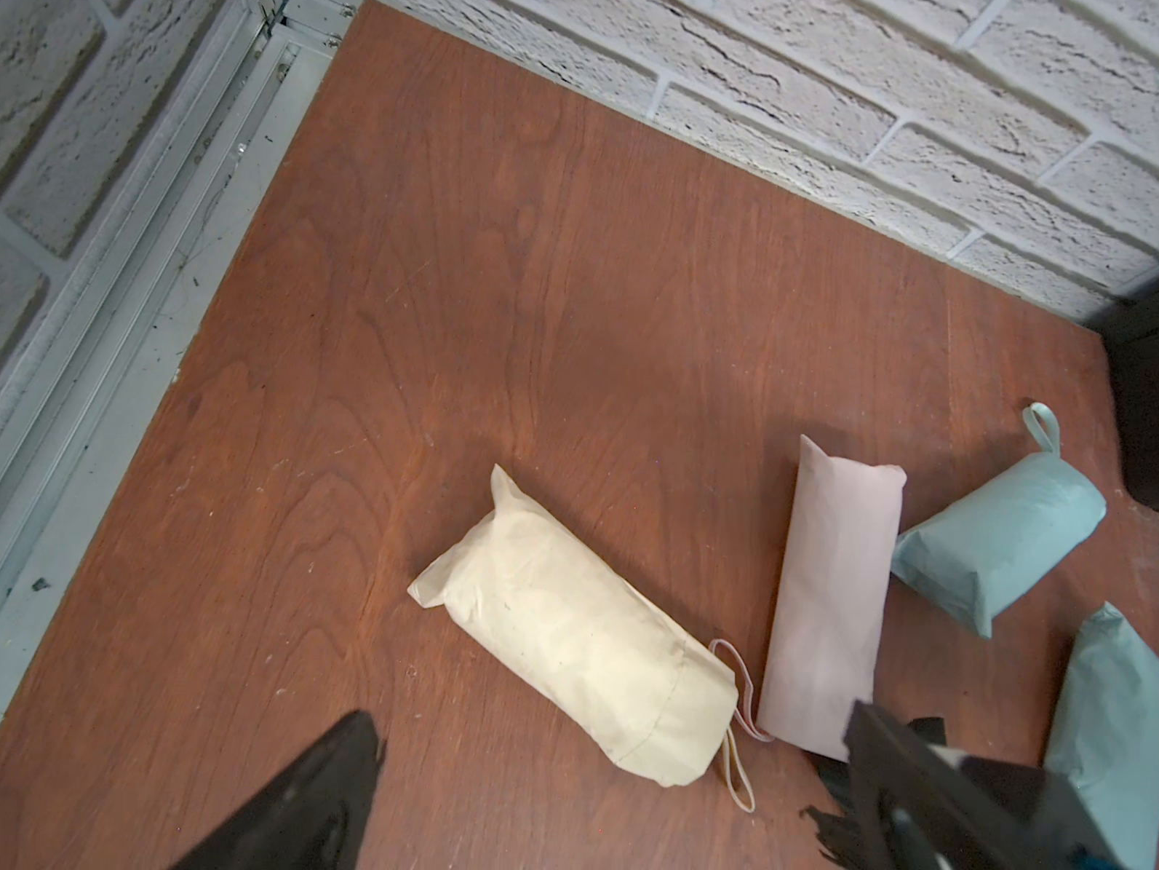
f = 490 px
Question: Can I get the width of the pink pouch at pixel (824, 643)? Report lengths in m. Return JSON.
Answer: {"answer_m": 0.060}

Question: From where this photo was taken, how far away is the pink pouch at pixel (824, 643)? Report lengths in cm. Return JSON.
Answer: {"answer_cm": 27.9}

